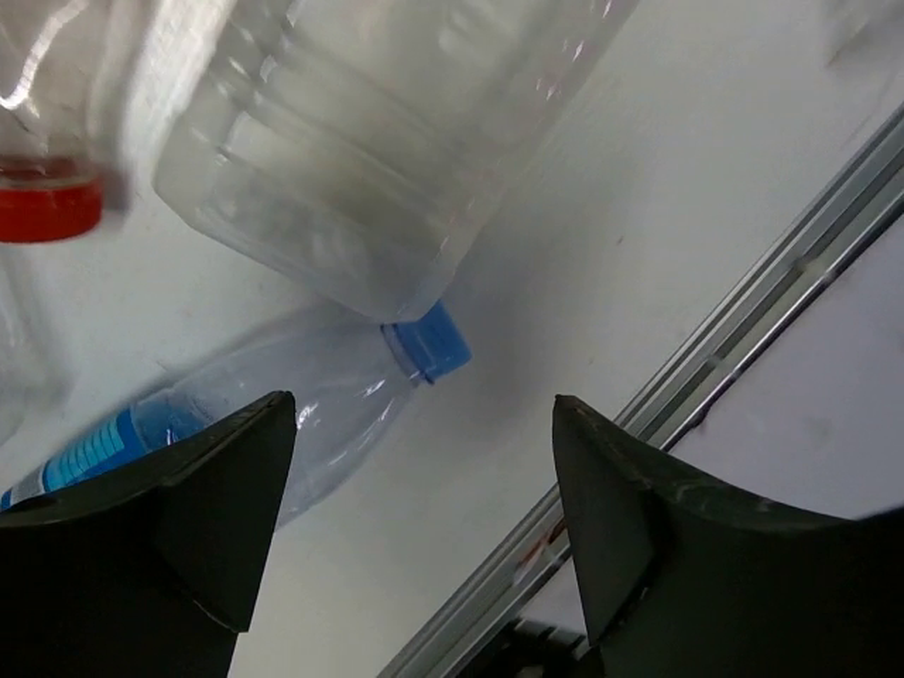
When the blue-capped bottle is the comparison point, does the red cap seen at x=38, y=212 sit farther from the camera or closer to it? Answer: Closer
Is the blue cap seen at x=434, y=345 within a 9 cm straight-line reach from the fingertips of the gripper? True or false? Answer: True
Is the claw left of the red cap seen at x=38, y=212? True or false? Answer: False
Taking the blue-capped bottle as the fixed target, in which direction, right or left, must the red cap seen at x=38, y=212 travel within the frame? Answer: Right
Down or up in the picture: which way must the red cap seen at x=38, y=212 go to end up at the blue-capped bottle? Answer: Down
